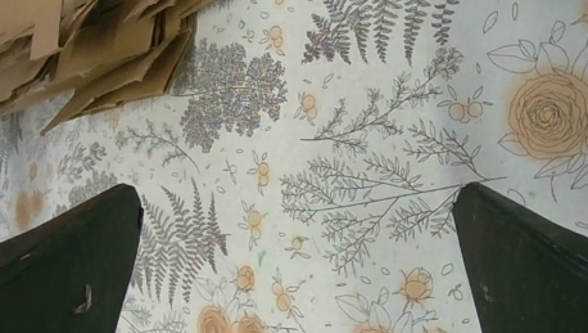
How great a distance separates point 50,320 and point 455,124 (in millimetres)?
242

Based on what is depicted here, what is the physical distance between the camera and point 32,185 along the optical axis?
2.138ft

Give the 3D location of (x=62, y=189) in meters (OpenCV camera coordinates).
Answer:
(-0.249, 0.024, 0.601)

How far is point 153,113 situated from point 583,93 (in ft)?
1.143

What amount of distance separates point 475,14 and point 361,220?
13.6 centimetres

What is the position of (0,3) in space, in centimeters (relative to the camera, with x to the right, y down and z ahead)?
(-34.5, -19.1, 63.9)

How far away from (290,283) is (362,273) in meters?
0.060

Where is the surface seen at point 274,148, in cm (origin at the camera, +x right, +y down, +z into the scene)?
(-1.4, -1.3, 38.8)

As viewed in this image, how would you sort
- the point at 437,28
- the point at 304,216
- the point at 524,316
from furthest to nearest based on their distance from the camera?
the point at 304,216 > the point at 437,28 > the point at 524,316

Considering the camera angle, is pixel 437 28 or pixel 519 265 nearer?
pixel 519 265

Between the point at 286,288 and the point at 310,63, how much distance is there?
151 millimetres

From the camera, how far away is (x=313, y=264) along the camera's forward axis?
14.36 inches

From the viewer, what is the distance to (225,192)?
0.422 m

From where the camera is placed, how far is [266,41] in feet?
1.289

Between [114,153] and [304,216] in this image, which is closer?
[304,216]

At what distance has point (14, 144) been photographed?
692 millimetres

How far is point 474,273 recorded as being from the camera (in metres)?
0.137

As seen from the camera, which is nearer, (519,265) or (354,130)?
(519,265)

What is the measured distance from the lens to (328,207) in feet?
1.170

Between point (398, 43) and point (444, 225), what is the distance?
0.107 m

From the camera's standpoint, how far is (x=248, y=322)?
406mm

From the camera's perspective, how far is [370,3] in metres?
0.332

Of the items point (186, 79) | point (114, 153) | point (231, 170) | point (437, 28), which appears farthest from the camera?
point (114, 153)
